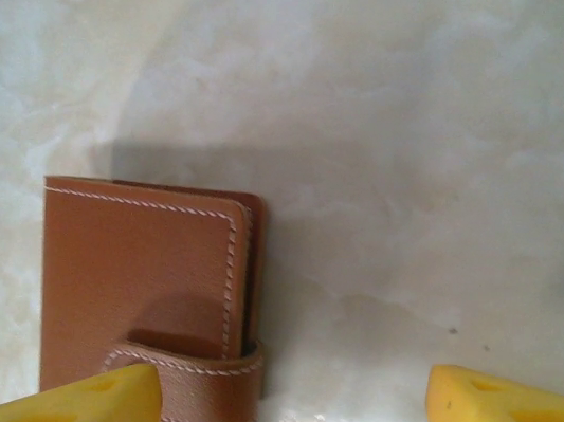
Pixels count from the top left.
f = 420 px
<question>Is the reddish-brown card holder at <144, 277> inside 3 inches of the manipulator's finger tips? Format: JSON</question>
<answer>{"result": true}</answer>
